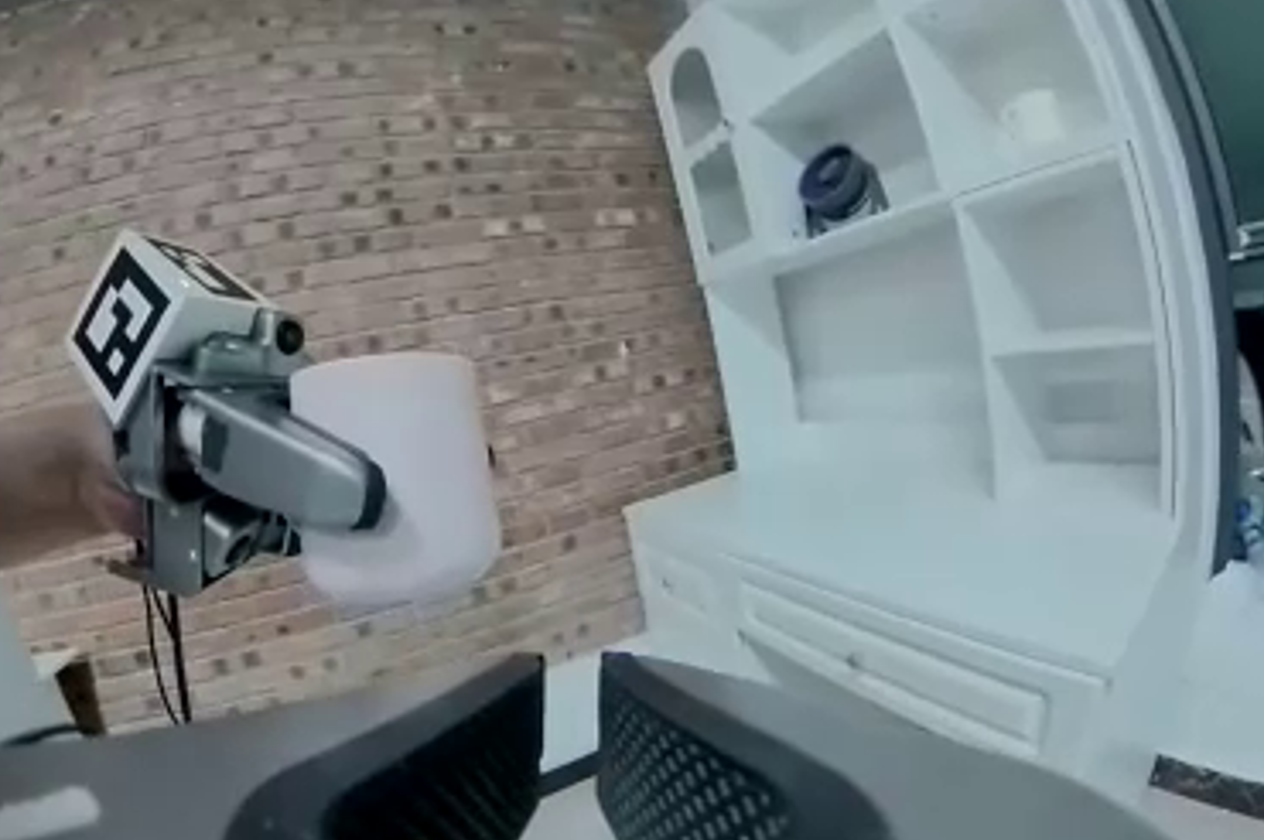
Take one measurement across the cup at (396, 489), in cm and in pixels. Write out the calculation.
Real size ≈ 8.5 cm
Edge pixels: (385, 352), (405, 601)
Size in pixels = √((405 - 385)² + (601 - 352)²) = 250 px
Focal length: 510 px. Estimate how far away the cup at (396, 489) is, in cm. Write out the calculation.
Distance from the camera = focal length · real size / size in pixels = 510 · 8.5 / 250 = 17.3 cm
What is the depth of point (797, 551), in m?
0.774
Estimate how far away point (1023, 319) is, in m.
0.750
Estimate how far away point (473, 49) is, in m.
1.234
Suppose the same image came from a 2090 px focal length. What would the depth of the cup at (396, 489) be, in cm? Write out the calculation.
Distance from the camera = focal length · real size / size in pixels = 2090 · 8.5 / 250 = 71.1 cm
